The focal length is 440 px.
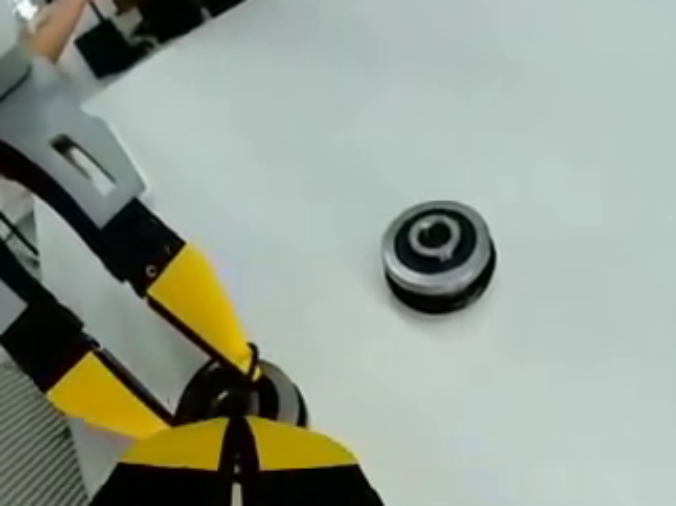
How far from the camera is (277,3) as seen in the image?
491mm

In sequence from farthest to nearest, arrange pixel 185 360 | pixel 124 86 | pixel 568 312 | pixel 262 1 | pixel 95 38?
pixel 95 38
pixel 262 1
pixel 124 86
pixel 185 360
pixel 568 312

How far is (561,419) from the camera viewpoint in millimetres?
125

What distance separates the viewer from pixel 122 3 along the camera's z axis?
2.97 m

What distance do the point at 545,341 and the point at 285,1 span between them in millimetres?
505

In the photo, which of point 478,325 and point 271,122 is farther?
point 271,122

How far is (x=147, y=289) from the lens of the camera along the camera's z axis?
12.3 cm

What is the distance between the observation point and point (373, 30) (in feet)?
1.14

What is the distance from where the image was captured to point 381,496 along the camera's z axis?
4.98 inches

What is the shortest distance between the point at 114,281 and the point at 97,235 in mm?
121

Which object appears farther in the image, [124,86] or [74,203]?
[124,86]

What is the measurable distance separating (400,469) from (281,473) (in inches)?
2.55

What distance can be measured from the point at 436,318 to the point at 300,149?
0.14m

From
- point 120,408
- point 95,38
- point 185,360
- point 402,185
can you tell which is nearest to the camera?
point 120,408

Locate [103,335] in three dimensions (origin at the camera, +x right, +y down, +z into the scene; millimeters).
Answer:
(-117, 45, 201)

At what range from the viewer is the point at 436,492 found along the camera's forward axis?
0.12m

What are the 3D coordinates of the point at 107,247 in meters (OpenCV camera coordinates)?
(-0.068, 0.000, 0.120)

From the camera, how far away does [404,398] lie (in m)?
0.15

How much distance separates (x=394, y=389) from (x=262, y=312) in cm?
6.8

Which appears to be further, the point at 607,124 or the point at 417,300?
the point at 607,124

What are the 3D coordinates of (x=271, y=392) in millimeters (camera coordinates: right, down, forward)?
(-20, 46, 139)

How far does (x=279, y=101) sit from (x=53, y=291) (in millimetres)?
206

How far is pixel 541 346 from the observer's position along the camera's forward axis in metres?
0.14
